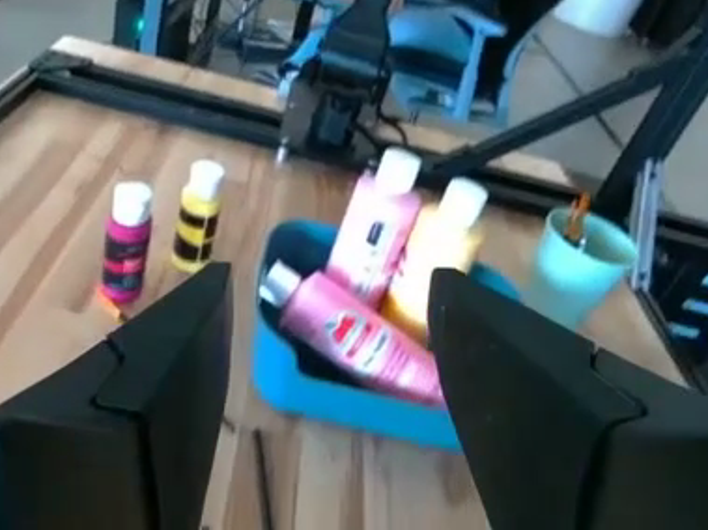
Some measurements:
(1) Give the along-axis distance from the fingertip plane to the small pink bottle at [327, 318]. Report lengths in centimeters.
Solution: 27.0cm
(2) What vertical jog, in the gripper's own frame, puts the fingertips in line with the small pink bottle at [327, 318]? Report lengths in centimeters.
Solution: 16.6cm down
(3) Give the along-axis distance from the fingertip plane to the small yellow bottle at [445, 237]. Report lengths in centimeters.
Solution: 29.1cm
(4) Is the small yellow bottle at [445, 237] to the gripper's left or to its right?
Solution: right
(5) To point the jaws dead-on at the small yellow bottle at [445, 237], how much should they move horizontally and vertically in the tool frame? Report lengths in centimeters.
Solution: 10.4cm right, then 11.4cm down
